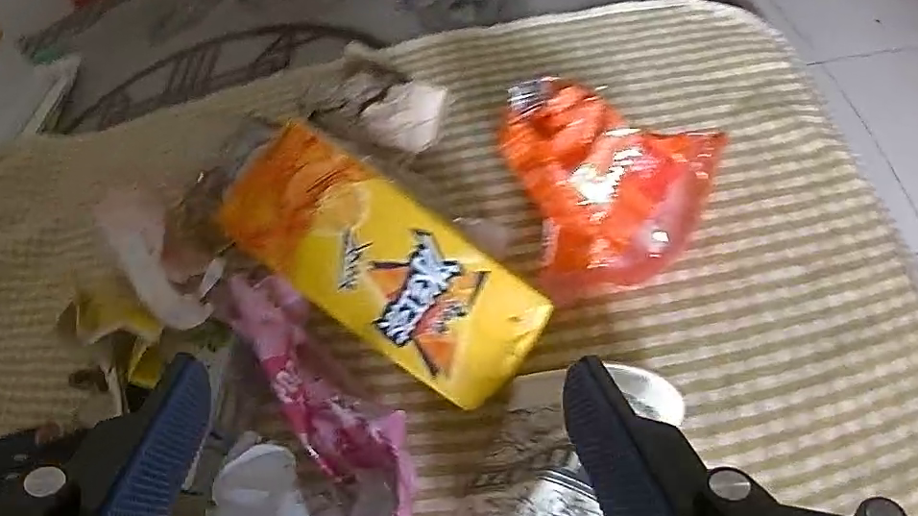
The width of the yellow carton is 2.2 inches.
The longest visible dimension of the yellow carton is 5.3 inches.
The distance separating the orange bag located at column 621, row 194 and the yellow carton located at column 317, row 215 is roughly 5.3 inches.
Along the camera's viewing axis, the yellow carton is 9.3 inches out.
